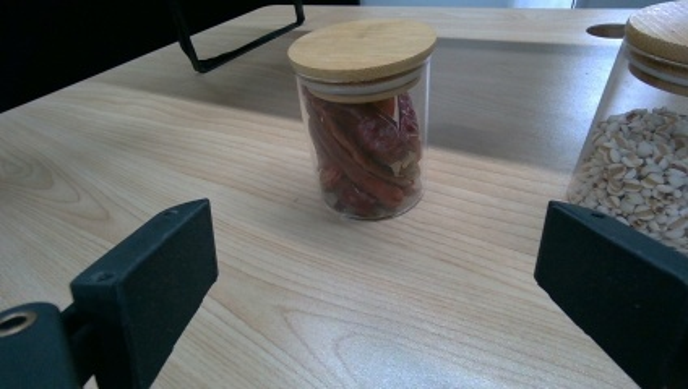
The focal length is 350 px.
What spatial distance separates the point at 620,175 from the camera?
0.145 meters

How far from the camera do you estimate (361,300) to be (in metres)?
0.152

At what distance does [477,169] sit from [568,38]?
10.81 inches

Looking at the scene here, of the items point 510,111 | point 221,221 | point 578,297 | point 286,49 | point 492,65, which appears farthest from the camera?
point 286,49

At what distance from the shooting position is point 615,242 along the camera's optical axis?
0.068 metres

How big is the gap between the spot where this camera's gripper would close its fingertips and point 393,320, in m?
0.056

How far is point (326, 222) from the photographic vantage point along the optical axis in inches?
7.65

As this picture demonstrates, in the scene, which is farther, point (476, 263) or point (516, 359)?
point (476, 263)

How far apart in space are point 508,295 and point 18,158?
38.5 centimetres

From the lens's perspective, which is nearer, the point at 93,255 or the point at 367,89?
the point at 367,89

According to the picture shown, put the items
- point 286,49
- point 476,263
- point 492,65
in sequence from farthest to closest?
point 286,49 → point 492,65 → point 476,263

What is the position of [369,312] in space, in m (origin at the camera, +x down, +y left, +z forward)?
(0.049, -0.011, 0.148)

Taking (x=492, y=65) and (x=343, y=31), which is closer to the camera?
(x=343, y=31)

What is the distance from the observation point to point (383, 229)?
18.5cm

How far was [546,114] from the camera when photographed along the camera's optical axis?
260 mm

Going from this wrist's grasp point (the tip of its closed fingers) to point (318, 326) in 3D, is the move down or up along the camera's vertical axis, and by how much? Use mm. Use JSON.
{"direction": "down", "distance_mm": 48}

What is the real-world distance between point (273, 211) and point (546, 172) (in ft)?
0.530

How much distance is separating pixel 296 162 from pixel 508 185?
13.5cm

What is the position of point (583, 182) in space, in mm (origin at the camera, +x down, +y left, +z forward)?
(-6, -114, 167)

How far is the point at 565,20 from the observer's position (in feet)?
1.410

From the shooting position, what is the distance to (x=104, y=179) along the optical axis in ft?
0.839

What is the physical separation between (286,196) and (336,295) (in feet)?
0.266

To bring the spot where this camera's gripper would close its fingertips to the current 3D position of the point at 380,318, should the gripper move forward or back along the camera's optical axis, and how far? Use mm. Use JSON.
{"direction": "forward", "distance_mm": 33}

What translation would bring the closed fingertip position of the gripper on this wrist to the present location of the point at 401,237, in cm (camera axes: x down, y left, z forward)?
(1.5, -2.1, 6.7)

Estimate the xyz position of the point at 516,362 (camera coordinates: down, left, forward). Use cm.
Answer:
(6.0, -6.2, 12.5)

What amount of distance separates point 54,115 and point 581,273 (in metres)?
0.474

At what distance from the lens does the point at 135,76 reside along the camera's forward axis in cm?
44.2
